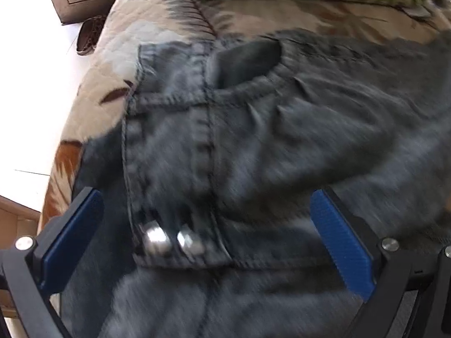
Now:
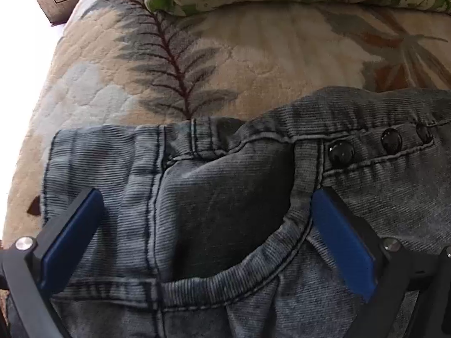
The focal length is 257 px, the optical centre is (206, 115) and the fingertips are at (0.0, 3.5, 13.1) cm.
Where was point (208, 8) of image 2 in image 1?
out of view
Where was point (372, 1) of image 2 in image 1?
out of view
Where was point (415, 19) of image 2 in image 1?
[362, 7]
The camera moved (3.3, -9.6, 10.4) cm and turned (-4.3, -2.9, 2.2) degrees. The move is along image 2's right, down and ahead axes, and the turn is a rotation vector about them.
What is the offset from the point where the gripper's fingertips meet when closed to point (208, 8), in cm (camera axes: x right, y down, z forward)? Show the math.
Match in image 1: out of view, so can't triangulate
Depth by eye ≈ 18.7 cm
Right of the camera ≈ 0.1 cm
Down from the camera ≈ -8.3 cm
Offset = (right, down, depth) - fingertips = (0.1, -8.3, 18.7) - (0.0, 3.5, 13.1) = (0.1, -11.8, 5.6) cm
Would closing now pinch that exact spot? no
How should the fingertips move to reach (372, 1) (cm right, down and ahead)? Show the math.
Match in image 1: out of view, so can't triangulate
Depth by eye ≈ 17.5 cm
Right of the camera ≈ 14.7 cm
Down from the camera ≈ -10.0 cm
Offset = (right, down, depth) - fingertips = (14.7, -10.0, 17.5) - (0.0, 3.5, 13.1) = (14.7, -13.5, 4.4) cm
Would closing now pinch that exact spot? no
